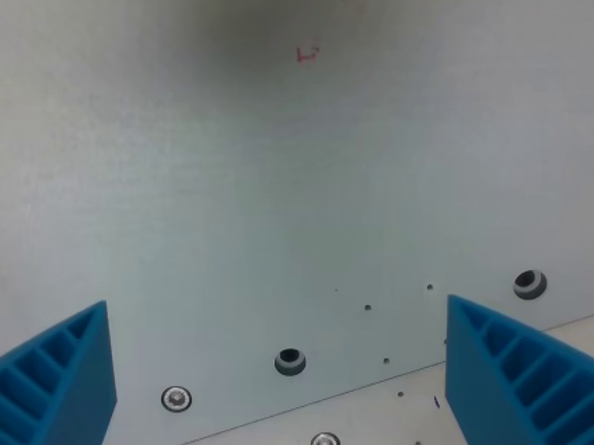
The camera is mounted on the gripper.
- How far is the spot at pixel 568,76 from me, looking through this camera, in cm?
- About 34.4 centimeters.
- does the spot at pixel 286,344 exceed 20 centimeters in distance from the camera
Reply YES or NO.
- YES.
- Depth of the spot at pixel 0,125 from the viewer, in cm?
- About 33.7 centimeters.
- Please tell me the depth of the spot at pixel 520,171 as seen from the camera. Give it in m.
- About 0.356 meters.
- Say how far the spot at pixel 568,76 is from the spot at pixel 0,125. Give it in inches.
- About 8.8 inches.
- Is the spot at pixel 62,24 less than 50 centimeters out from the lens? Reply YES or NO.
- YES.
